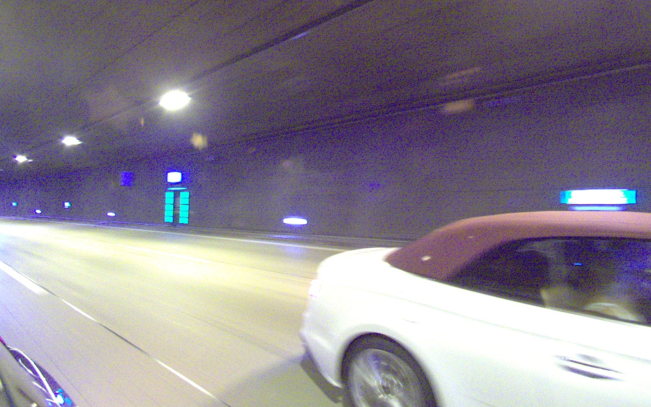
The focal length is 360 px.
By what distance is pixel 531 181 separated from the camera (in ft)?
29.7

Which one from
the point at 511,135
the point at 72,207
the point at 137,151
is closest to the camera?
the point at 511,135

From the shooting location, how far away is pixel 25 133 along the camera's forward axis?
17308mm

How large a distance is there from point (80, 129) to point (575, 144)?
18480 millimetres

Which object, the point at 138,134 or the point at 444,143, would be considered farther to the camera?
the point at 138,134

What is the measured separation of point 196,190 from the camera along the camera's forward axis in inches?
779

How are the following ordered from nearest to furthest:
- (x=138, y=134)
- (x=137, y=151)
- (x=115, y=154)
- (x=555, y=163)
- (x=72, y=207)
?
(x=555, y=163) → (x=138, y=134) → (x=137, y=151) → (x=115, y=154) → (x=72, y=207)

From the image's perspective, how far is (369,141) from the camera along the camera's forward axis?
12.4 m

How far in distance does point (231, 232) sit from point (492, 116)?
1257 centimetres

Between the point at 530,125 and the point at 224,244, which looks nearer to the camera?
the point at 530,125

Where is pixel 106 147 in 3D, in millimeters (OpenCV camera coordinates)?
(-12433, -3115, 20454)

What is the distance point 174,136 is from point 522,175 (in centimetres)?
1497

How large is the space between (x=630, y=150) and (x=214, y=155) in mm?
16707

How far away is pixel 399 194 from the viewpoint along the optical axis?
11.6 m

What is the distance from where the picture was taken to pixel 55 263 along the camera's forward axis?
32.2 ft

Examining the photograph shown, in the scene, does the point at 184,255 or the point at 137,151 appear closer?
the point at 184,255

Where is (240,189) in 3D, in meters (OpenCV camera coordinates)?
(-4.03, -0.67, 17.21)

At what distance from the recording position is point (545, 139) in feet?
29.1

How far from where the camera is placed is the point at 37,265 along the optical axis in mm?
9473

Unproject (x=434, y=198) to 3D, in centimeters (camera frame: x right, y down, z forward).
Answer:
(327, -13, 1078)

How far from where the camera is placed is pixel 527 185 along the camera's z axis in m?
9.13

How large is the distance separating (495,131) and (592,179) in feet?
8.31

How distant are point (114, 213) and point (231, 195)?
14.7 m
